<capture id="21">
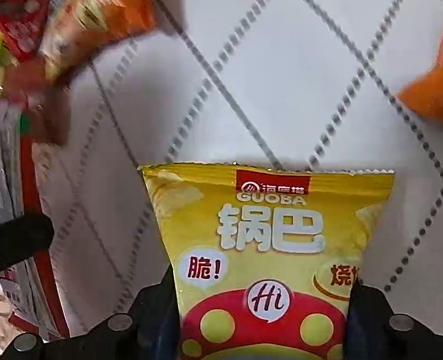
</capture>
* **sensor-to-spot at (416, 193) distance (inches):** 5.2
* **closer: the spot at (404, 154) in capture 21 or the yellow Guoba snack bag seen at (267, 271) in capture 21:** yellow Guoba snack bag seen at (267, 271) in capture 21
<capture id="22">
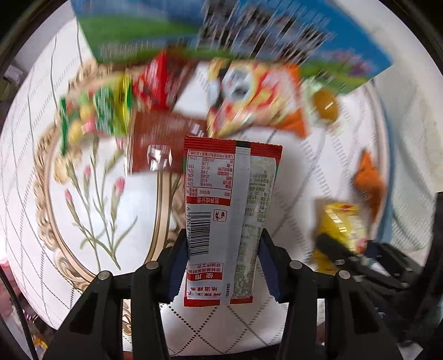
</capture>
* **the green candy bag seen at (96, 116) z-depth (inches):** 4.9
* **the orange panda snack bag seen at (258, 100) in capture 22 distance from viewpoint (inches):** 5.6
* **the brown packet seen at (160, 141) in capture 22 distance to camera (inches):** 5.6
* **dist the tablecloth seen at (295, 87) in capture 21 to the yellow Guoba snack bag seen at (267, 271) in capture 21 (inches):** 3.9
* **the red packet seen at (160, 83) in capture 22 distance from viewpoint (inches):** 5.2
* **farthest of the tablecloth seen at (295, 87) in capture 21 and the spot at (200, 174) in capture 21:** tablecloth seen at (295, 87) in capture 21
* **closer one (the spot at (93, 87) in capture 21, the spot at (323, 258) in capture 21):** spot at (323, 258) in capture 21
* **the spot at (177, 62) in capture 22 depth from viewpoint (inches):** 5.5
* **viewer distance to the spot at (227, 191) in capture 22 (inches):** 4.0
